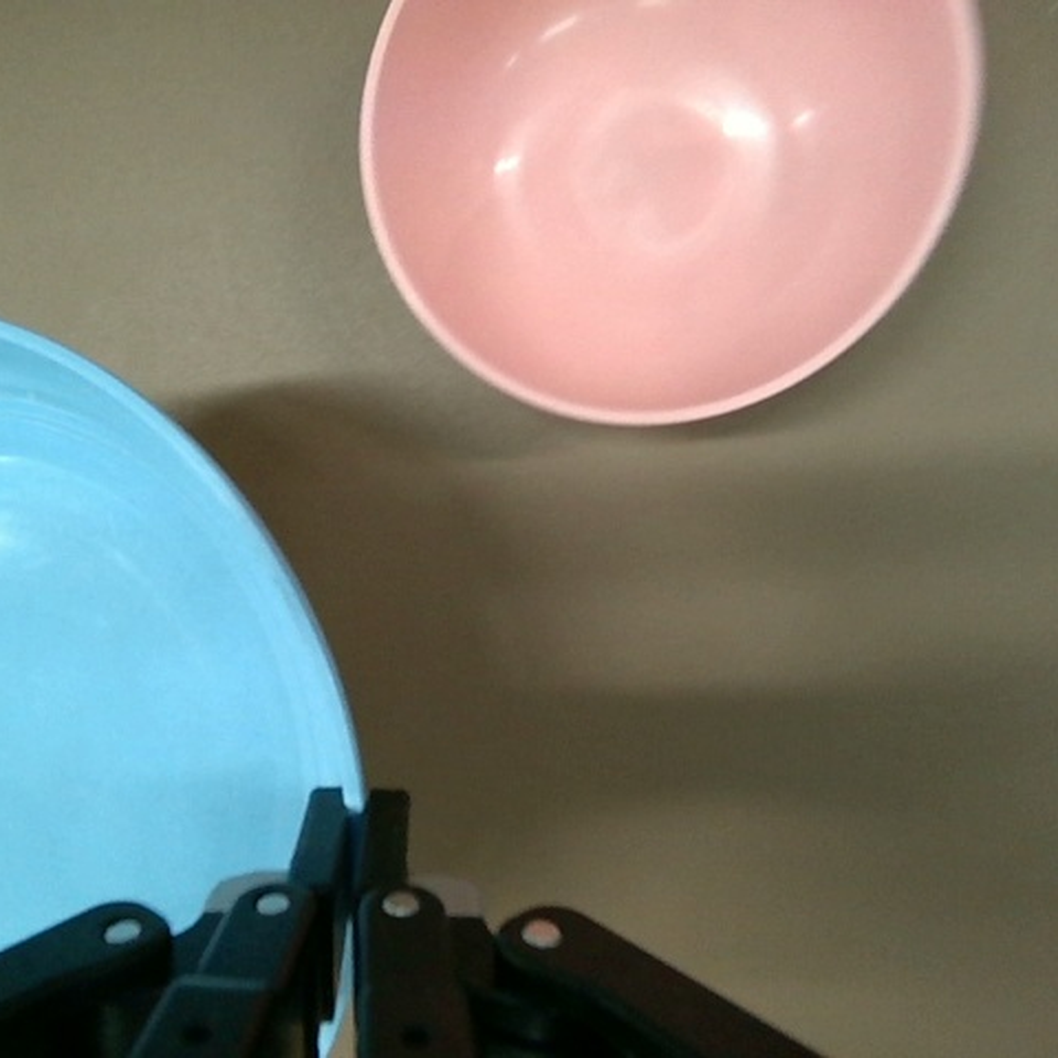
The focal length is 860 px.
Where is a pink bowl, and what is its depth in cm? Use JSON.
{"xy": [671, 186], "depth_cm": 23.2}
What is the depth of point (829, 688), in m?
0.248
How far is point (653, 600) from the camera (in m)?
0.256
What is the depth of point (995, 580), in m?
0.234
